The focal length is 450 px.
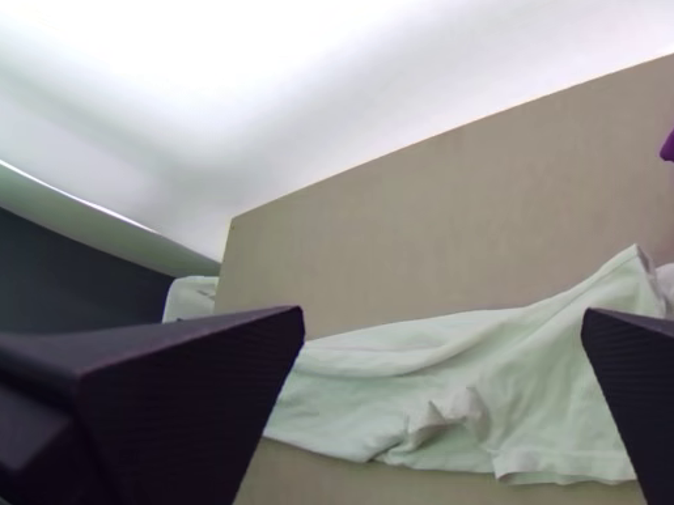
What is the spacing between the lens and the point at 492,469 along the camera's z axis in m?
0.349

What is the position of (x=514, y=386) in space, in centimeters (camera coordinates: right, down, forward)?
(14.2, 11.5, 34.2)

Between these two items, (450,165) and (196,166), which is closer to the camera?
(450,165)

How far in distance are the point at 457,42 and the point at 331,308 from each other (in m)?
0.370

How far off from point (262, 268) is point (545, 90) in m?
0.542

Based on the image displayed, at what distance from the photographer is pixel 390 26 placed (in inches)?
18.01

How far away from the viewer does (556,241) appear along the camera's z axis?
1.197 feet

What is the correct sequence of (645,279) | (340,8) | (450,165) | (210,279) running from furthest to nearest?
(210,279), (450,165), (340,8), (645,279)

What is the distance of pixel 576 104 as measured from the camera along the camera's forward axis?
14.96 inches

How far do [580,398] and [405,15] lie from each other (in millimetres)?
419

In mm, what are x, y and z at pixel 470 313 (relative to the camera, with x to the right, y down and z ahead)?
(124, 59, 410)

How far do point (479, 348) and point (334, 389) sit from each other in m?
0.228

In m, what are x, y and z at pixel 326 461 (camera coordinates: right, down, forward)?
(-0.025, 0.262, 0.527)

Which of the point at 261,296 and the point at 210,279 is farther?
the point at 210,279

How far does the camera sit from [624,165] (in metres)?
0.325

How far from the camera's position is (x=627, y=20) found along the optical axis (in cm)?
35.4

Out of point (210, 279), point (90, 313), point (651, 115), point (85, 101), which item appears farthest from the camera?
point (90, 313)

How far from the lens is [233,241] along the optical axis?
0.937 meters

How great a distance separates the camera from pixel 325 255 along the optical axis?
2.112ft

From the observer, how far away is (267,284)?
0.759 meters

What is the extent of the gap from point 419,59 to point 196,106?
1.204 ft

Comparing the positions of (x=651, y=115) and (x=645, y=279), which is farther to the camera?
(x=651, y=115)

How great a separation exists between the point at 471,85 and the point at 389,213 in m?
0.195
